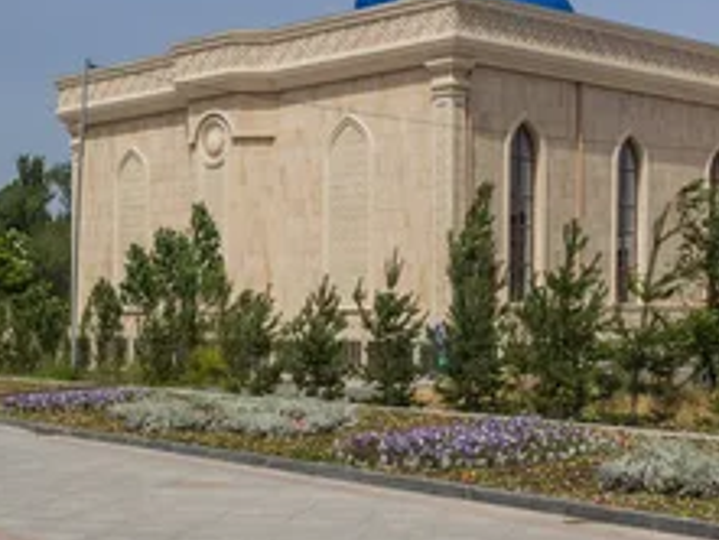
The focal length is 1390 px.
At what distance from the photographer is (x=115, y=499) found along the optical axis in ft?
37.7

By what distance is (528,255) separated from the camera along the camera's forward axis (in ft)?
113

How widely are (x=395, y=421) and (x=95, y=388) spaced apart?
7485mm

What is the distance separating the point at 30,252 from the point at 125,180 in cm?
2007

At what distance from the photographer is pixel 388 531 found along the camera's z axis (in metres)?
10.0

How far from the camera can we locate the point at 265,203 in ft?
116

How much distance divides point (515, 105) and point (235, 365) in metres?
12.9

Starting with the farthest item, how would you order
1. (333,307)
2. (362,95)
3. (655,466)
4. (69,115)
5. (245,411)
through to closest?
(69,115), (362,95), (333,307), (245,411), (655,466)

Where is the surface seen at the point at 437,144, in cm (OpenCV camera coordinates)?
(166, -276, 3194)

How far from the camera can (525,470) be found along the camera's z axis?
1291 cm

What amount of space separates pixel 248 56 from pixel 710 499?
2534 centimetres

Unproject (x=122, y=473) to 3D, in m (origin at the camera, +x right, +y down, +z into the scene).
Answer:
(-2.30, 1.98, 13.35)

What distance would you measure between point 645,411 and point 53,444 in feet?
25.2

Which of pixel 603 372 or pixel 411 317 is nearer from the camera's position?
pixel 603 372

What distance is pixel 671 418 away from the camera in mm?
18013

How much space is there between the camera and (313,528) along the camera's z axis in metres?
10.1

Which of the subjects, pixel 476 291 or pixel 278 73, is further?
pixel 278 73

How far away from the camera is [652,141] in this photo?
37.6 m

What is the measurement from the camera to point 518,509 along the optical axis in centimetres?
1137

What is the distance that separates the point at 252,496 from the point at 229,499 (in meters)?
0.28

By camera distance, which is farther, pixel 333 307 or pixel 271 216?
pixel 271 216

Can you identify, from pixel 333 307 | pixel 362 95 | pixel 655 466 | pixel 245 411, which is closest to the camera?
pixel 655 466

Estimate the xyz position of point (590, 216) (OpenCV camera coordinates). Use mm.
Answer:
(5582, -1278, 35923)
